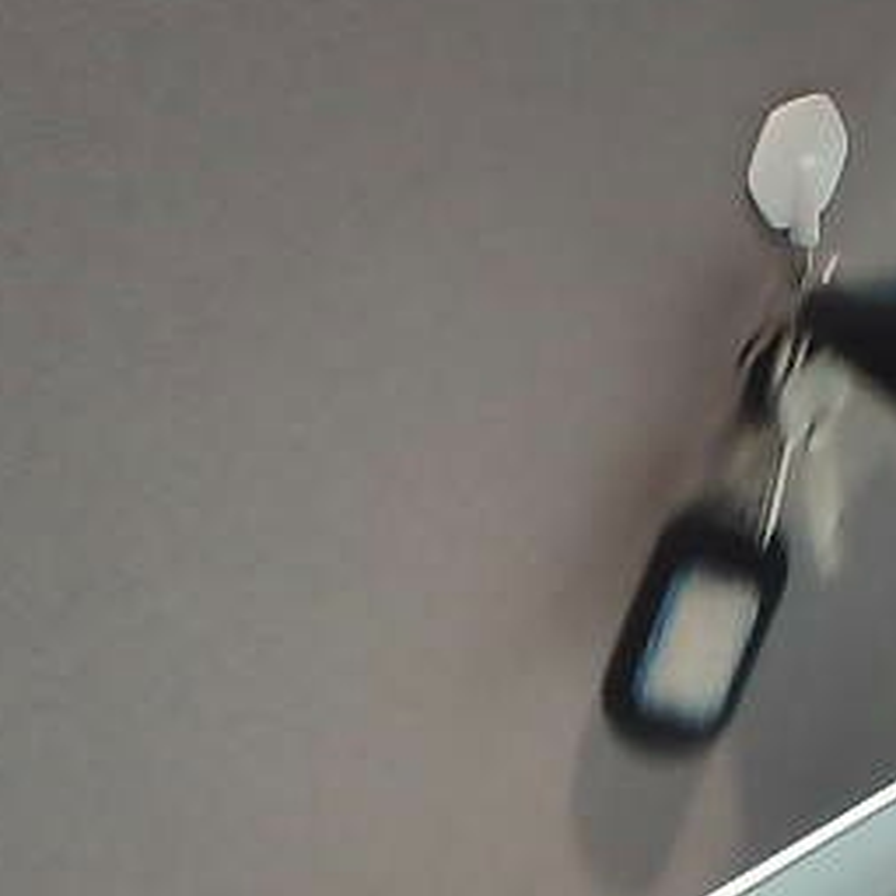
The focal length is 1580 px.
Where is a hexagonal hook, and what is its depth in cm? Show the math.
Pixel: (799, 159)
Endpoints: (777, 234), (816, 96)
Apparent size = √((816 - 777)² + (234 - 96)²) = 143 px
True size ≈ 3.2 cm
Distance = focal length · true size / apparent size = 1580 · 3.2 / 143 = 35.4 cm
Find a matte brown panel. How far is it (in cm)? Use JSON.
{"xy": [159, 435], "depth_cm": 30.2}
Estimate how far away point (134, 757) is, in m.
0.33
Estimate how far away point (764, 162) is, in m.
0.37
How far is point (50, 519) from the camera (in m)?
0.29
